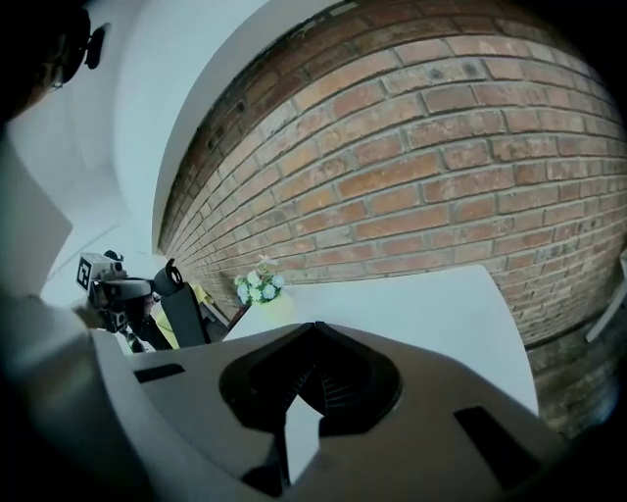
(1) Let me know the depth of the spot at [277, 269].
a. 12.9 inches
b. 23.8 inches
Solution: b.
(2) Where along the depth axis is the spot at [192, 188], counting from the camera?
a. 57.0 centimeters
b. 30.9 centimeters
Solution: a.
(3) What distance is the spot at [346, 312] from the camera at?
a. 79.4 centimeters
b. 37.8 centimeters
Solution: b.
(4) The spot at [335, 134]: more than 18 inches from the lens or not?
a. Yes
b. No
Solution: b.
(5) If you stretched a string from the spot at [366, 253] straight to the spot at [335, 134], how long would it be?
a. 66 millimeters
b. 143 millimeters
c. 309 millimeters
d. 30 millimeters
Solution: c.
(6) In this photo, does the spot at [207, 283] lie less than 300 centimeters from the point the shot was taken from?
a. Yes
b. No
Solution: a.
